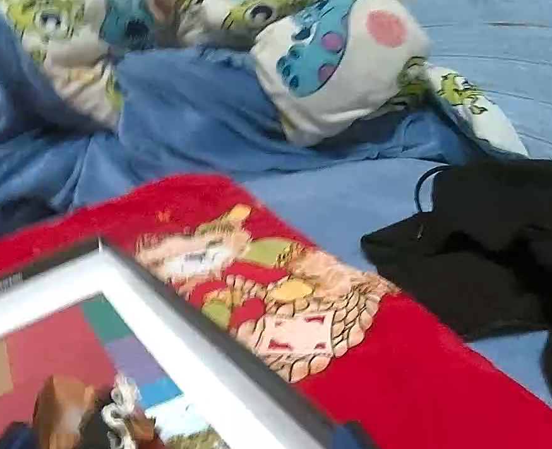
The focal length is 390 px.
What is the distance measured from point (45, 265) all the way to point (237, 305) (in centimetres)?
18.0

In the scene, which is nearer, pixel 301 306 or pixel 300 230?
pixel 301 306

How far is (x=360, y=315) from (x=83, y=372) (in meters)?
0.170

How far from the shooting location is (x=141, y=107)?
0.699 m

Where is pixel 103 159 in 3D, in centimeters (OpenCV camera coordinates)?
(-30.0, -12.8, 64.6)

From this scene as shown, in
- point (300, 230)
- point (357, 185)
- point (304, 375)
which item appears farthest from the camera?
point (357, 185)

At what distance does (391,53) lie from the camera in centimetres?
65.0

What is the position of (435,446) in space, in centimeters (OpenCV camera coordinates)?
(7.5, 8.8, 13.9)

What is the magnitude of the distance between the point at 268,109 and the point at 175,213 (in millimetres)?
357

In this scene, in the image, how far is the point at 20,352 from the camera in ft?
0.717

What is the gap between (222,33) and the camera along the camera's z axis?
0.830m

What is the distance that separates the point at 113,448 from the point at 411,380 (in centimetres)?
14.4

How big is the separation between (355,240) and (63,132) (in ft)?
1.923

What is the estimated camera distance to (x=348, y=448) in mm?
93

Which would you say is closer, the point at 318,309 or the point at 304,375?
the point at 304,375

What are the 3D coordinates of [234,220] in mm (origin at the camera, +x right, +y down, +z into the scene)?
(-45, -5, 417)

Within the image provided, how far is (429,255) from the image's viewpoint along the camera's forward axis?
1.057 ft

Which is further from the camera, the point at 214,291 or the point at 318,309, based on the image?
the point at 214,291

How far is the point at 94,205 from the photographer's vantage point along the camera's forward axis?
1.811 feet

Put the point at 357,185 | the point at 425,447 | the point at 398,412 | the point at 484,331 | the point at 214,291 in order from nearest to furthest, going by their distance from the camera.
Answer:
the point at 425,447
the point at 398,412
the point at 484,331
the point at 214,291
the point at 357,185

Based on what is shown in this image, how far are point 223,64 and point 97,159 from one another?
326 mm

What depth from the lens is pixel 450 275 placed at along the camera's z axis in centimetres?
28.5

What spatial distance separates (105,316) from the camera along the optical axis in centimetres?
25.3
